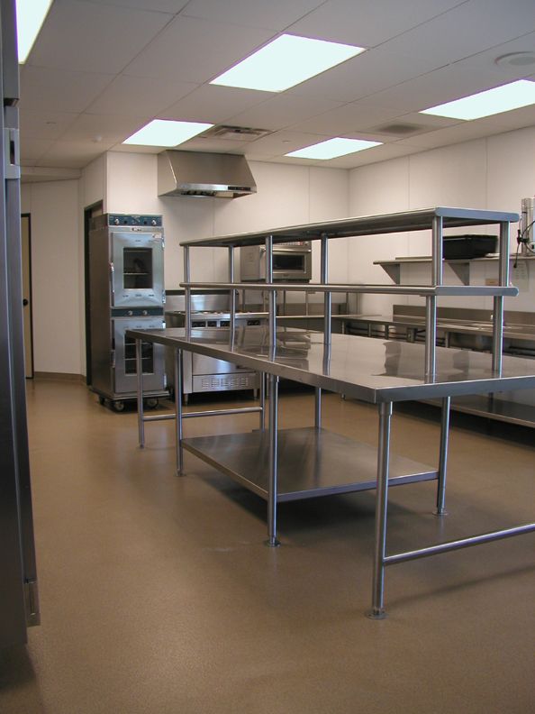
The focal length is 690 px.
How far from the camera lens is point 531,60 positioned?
3971 mm

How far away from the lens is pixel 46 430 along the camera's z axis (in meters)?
5.43

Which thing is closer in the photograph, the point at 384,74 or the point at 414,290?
the point at 414,290

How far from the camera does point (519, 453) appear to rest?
4.75m

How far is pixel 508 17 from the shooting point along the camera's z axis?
3316mm

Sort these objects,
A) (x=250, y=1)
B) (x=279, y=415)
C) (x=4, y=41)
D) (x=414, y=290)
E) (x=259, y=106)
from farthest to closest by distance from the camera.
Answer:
(x=279, y=415), (x=259, y=106), (x=250, y=1), (x=414, y=290), (x=4, y=41)

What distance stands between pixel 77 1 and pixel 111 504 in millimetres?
2470

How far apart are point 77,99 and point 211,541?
10.8 ft

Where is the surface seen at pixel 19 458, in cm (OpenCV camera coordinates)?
(-75, 31, 208)

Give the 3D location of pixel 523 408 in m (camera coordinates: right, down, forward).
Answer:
(1.92, 0.39, 5.15)

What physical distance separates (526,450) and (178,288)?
3.81m

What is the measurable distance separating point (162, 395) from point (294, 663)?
4349 millimetres

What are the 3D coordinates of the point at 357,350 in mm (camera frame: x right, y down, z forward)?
(449, -34, 3447)

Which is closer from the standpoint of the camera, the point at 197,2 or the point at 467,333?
the point at 197,2

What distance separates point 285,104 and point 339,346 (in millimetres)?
2199

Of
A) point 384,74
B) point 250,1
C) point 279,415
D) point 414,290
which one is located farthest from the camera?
point 279,415

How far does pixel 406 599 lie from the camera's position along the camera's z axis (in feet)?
8.44

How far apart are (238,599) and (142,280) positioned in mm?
4349

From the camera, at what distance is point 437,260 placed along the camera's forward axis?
2.30 meters

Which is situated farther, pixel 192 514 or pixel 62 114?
pixel 62 114

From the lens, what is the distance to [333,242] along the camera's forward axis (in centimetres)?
789

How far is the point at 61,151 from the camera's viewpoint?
669 centimetres

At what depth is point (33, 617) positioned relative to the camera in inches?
84.1
